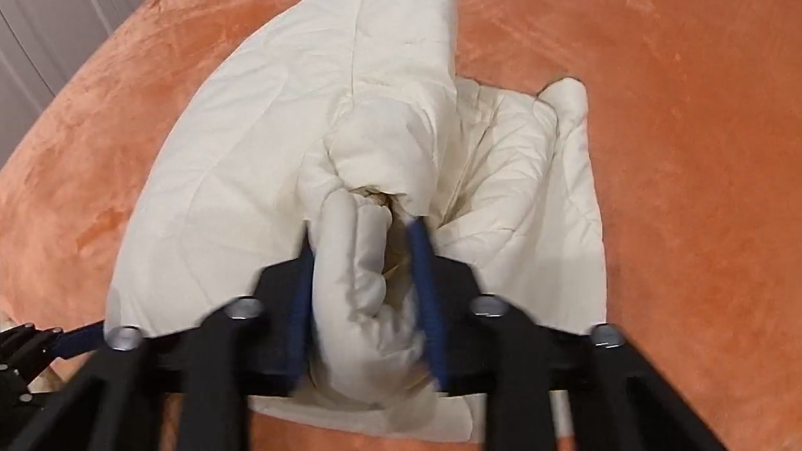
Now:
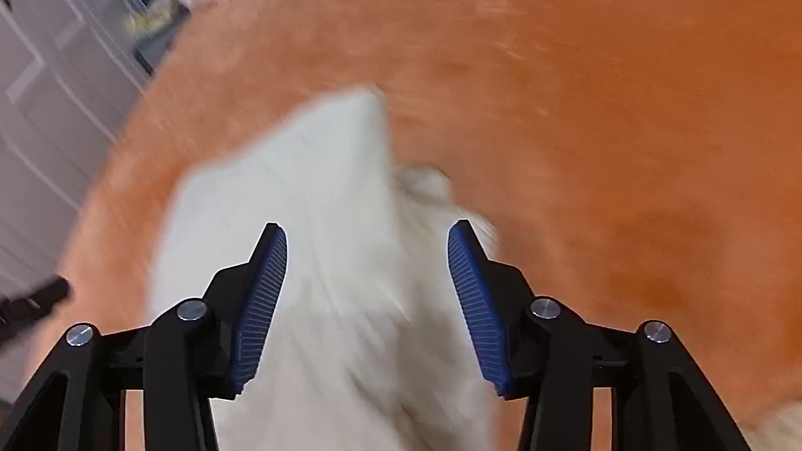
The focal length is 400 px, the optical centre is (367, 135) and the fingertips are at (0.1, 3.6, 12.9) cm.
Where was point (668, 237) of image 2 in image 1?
[752, 272]
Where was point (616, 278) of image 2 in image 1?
[711, 290]
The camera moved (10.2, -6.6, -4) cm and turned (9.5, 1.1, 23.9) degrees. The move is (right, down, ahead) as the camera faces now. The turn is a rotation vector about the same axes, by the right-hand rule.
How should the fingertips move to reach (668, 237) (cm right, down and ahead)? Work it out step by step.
In image 1: (752, 272)
Lens distortion: too large to triangulate
Depth ≈ 21.3 cm
Right of the camera ≈ 21.1 cm
Down from the camera ≈ 7.1 cm
Offset = (right, down, depth) - fingertips = (21.1, 7.1, 21.3) - (0.1, 3.6, 12.9) = (21.0, 3.5, 8.4) cm
Between the fingers? no
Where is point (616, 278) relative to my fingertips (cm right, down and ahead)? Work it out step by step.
In image 1: (711, 290)
Lens distortion: too large to triangulate
Depth ≈ 21.6 cm
Right of the camera ≈ 16.6 cm
Down from the camera ≈ 9.6 cm
Offset = (right, down, depth) - fingertips = (16.6, 9.6, 21.6) - (0.1, 3.6, 12.9) = (16.5, 6.0, 8.7) cm
Between the fingers? no
